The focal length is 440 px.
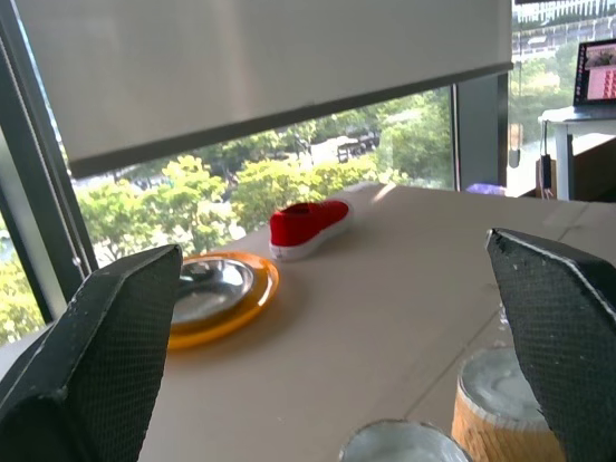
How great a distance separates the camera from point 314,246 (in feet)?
1.99

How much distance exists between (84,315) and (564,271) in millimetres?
78

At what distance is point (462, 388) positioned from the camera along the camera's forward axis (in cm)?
20.9

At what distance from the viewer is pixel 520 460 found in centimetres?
18.8

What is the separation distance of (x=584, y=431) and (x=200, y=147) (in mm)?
792

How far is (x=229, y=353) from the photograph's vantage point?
407 mm

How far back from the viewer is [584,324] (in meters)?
0.07

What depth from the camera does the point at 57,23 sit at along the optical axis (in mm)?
607

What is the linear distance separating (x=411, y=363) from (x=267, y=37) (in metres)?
0.69

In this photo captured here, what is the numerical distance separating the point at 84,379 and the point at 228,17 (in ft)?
2.72

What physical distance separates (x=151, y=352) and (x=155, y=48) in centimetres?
73.5

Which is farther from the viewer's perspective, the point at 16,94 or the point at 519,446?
the point at 16,94

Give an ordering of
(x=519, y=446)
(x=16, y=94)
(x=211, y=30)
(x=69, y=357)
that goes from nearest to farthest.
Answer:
1. (x=69, y=357)
2. (x=519, y=446)
3. (x=16, y=94)
4. (x=211, y=30)

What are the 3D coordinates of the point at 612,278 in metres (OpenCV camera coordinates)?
(0.049, 0.008, 0.071)

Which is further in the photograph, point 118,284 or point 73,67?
point 73,67

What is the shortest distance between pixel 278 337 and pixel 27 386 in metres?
0.38

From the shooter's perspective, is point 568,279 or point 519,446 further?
point 519,446

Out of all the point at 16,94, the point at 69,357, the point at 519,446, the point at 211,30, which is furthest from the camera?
the point at 211,30

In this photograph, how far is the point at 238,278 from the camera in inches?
19.51

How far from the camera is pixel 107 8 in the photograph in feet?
2.11

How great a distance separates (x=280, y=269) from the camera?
56.1 centimetres

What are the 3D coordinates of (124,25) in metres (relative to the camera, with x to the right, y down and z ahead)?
(-0.282, -0.318, 0.662)

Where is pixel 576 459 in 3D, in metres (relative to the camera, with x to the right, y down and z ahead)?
(0.045, 0.038, 0.073)
